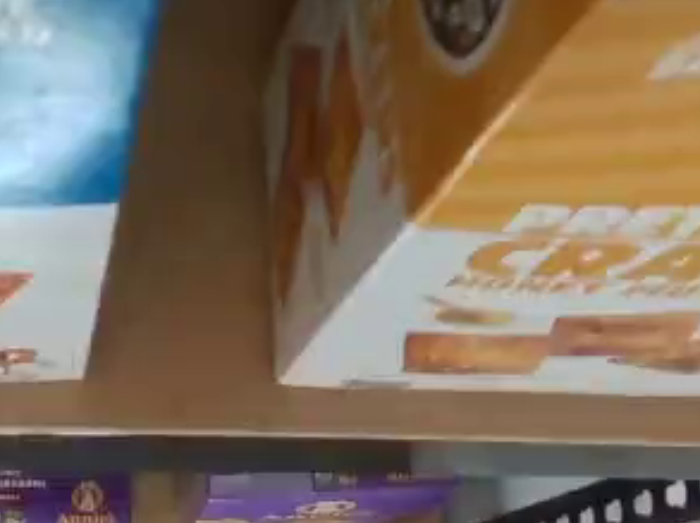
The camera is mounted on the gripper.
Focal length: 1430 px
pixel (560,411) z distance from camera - 13.8 in
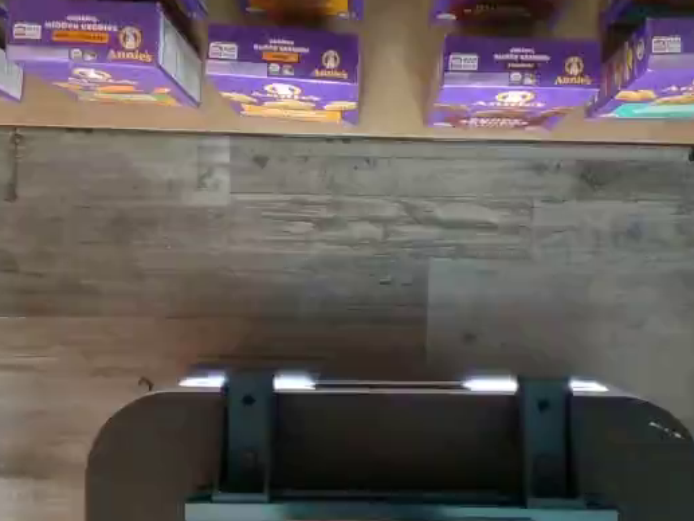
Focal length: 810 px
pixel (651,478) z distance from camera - 26.1 in
